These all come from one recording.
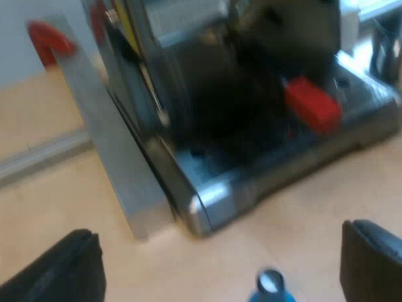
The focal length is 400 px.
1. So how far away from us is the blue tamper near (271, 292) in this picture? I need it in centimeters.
About 34.2 centimetres
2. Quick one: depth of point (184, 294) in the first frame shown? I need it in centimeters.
About 42.4 centimetres
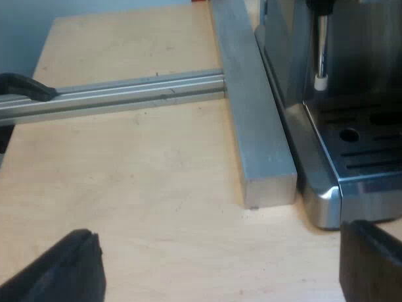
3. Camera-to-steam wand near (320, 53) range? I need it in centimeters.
About 39.5 centimetres
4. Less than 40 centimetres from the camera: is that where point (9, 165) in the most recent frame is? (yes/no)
No
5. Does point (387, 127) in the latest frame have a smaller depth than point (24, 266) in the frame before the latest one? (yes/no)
Yes
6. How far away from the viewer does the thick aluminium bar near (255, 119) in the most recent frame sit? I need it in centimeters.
About 44.1 centimetres
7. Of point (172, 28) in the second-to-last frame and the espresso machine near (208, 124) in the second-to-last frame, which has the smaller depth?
Point (172, 28) in the second-to-last frame
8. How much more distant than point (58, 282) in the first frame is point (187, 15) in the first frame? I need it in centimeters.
About 23.0 centimetres
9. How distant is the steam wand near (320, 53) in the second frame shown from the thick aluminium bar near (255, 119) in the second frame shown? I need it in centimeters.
About 9.5 centimetres
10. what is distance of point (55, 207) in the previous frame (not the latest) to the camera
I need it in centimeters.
About 54.2 centimetres
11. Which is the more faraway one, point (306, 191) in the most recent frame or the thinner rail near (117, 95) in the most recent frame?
The thinner rail near (117, 95) in the most recent frame
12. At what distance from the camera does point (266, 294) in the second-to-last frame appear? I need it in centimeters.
About 34.4 centimetres
